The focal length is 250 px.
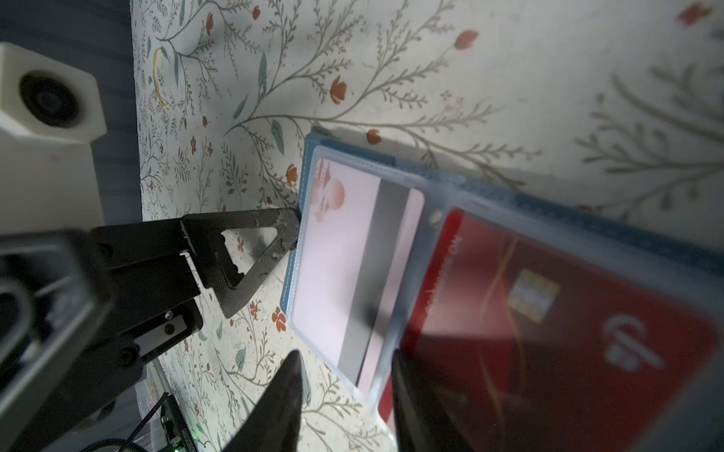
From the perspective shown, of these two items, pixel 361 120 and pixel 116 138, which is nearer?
pixel 361 120

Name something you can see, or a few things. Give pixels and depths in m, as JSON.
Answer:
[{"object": "white card", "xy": [353, 266], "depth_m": 0.110}]

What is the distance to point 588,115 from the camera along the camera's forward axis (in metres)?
0.065

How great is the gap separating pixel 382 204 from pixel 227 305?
0.393 feet

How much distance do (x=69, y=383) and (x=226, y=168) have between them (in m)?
0.155

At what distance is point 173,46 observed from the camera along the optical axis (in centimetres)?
28.0

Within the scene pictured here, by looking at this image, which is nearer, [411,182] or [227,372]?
[411,182]

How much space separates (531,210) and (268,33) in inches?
6.69

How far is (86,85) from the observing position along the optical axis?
4.75 inches

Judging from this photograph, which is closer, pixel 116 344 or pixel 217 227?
pixel 116 344

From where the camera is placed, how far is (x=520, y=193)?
0.076 m

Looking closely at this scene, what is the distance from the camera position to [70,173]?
0.123 metres

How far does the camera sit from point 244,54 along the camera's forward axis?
0.179 meters

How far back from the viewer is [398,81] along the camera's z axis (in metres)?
0.100

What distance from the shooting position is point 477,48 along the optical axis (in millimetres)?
81

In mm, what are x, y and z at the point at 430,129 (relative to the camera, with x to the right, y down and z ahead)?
(30, -31, 93)

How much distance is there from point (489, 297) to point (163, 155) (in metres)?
0.408

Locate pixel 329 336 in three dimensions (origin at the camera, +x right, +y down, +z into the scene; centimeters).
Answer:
(-0.9, 5.3, 12.4)
